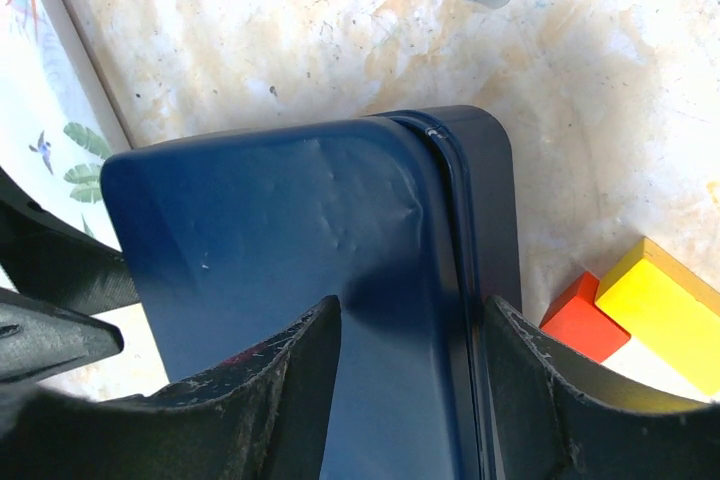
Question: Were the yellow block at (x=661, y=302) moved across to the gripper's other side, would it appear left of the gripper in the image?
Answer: Yes

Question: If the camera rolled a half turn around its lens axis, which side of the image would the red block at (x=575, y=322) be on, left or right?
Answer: Left

